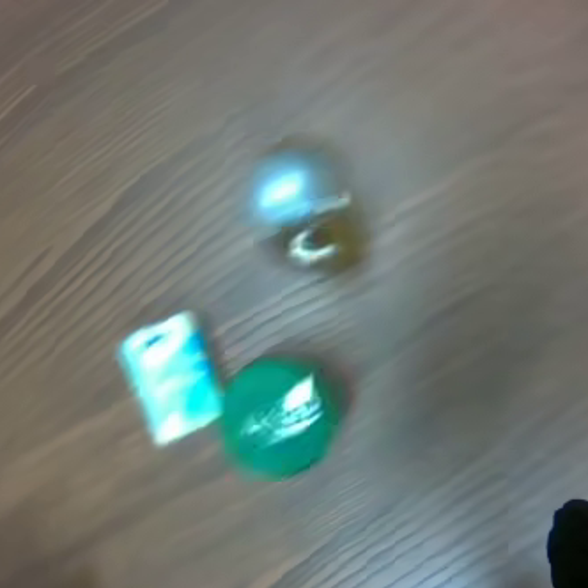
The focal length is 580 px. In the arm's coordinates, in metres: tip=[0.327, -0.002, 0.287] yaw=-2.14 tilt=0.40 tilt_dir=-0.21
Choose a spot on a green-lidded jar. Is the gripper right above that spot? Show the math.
Green-lidded jar: pixel (284, 413)
Going straight down, the gripper lands at: (344, 346)
Error right in the image ~ -0.029 m
Error up in the image ~ -0.028 m
Image right, in the arm's axes = (cos(yaw), sin(yaw)) = (cos(-2.14), sin(-2.14)) = (-0.539, -0.842)
Image up, in the arm's axes = (-sin(yaw), cos(yaw)) = (0.842, -0.539)
Move = error right * image right + error up * image up = -0.029 * (-0.539, -0.842) + (-0.028) * (0.842, -0.539) = (-0.008, 0.040) m
New position = tip + move = (0.327, -0.002) + (-0.008, 0.040) = (0.319, 0.038) m
Length of the move = sqrt((-0.008)**2 + 0.040**2) = 0.041 m
Lined up (within 0.02 m)? 0.041 >= 0.02, so no
